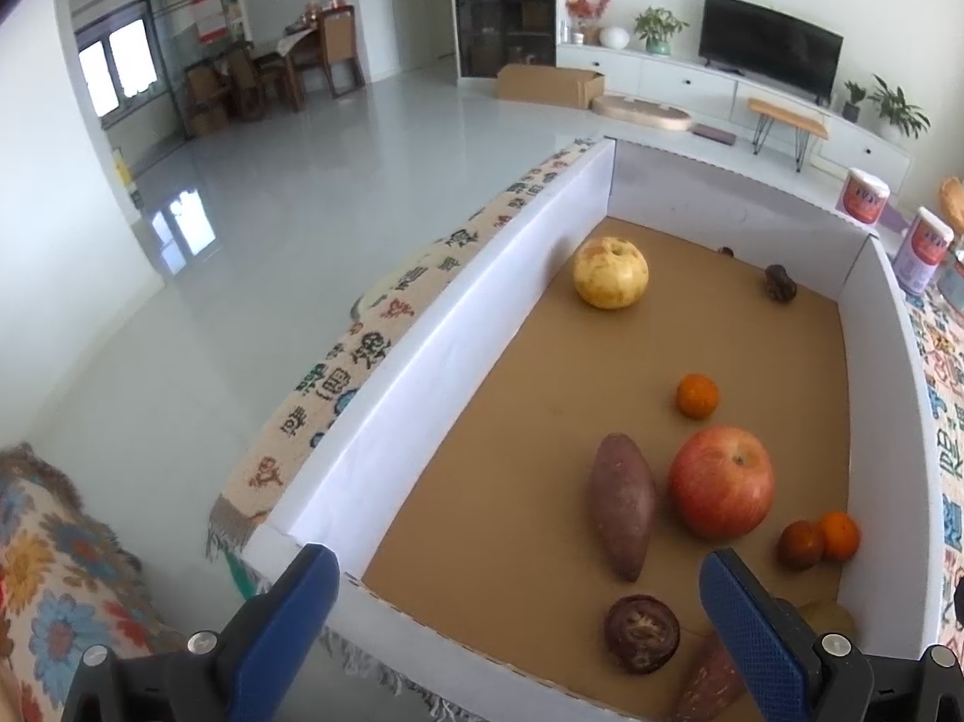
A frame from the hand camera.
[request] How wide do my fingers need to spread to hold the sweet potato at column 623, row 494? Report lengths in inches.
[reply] roughly 1.5 in
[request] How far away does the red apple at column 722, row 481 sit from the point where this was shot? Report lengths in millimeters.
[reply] The depth is 216 mm.
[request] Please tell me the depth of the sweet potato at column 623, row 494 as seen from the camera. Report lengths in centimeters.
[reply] Roughly 23.3 cm.
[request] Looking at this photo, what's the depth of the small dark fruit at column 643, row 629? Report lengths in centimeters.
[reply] About 20.2 cm from the camera.
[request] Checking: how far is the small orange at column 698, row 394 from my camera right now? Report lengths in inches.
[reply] The camera is 11.2 in from the small orange at column 698, row 394.
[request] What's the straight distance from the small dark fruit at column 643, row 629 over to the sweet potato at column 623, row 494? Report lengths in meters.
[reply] Estimated: 0.074 m.
